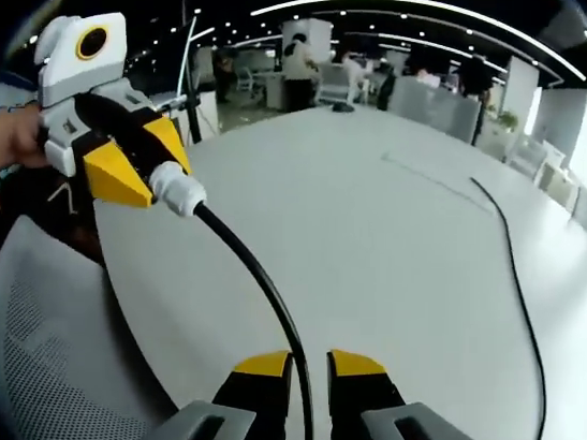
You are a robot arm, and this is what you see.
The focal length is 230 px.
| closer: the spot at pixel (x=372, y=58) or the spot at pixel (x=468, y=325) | The spot at pixel (x=468, y=325) |
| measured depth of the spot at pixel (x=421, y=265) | 10.0 inches |
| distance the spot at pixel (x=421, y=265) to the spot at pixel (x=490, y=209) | 12.2 inches |
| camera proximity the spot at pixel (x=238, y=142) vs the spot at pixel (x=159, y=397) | The spot at pixel (x=159, y=397) |
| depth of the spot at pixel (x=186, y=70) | 21.2 inches |
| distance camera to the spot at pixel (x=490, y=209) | 14.4 inches |
